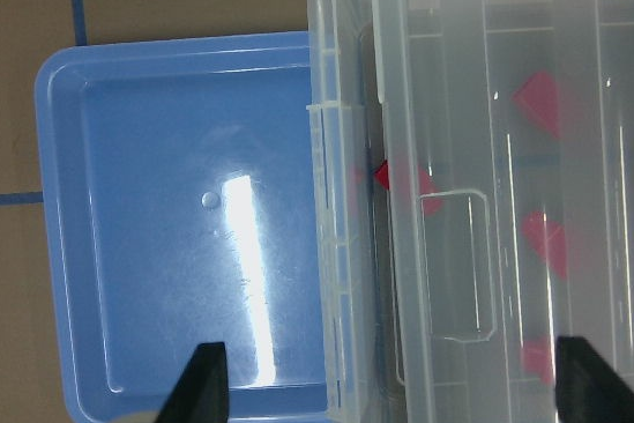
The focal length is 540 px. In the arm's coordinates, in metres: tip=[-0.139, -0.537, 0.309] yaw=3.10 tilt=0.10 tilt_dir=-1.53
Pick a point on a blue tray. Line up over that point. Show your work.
Blue tray: at (177, 167)
Going straight down, the gripper lands at: (366, 219)
Error right in the image ≈ -0.165 m
Error up in the image ≈ 0.048 m
Image right, in the arm's axes = (cos(yaw), sin(yaw)) = (cos(3.10), sin(3.10)) = (-0.999, 0.042)
Image up, in the arm's axes = (-sin(yaw), cos(yaw)) = (-0.042, -0.999)
Move = error right × image right + error up × image up = -0.165 × (-0.999, 0.042) + 0.048 × (-0.042, -0.999) = (0.163, -0.055) m
Goal = tip + move = (-0.139, -0.537) + (0.163, -0.055) = (0.024, -0.592) m
Length of the move = √(0.163² + (-0.055)²) = 0.172 m
Lined up before moving (within 0.02 m)? 0.172 ≥ 0.02, so no
